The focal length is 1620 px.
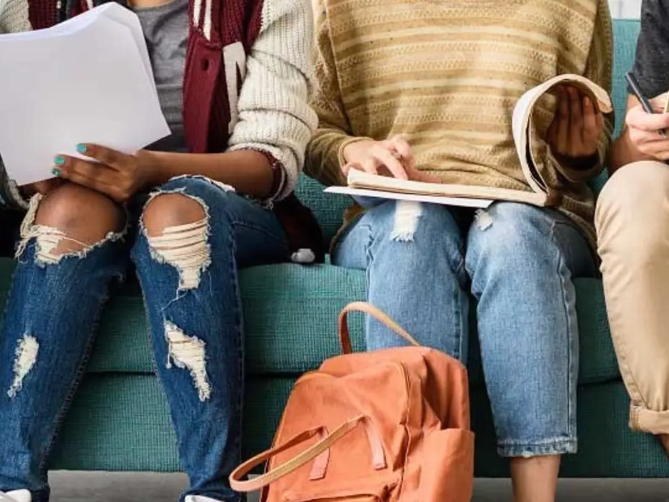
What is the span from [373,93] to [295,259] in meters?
0.29

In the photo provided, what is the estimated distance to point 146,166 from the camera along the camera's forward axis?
201 cm

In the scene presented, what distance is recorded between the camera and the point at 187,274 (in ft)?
6.40

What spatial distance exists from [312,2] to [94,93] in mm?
554

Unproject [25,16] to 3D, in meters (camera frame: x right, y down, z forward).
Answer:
(-0.43, -0.33, 2.22)

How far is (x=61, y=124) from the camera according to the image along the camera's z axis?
195cm

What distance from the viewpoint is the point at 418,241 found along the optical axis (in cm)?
199

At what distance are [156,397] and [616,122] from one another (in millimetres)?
1052

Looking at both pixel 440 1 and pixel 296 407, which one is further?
pixel 440 1

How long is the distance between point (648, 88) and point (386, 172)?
1.29 ft

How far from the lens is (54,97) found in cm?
192

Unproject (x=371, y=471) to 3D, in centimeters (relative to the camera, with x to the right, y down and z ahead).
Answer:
(4, 24, 180)

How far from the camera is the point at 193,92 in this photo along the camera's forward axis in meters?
2.19

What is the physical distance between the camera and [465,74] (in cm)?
225

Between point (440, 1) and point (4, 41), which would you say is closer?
point (4, 41)

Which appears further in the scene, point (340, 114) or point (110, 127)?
point (340, 114)

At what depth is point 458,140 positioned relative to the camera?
223 cm

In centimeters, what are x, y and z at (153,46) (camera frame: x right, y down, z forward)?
(-25, -28, 223)

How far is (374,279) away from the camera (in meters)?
1.99

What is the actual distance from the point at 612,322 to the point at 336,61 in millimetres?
589

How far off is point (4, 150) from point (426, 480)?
653 millimetres
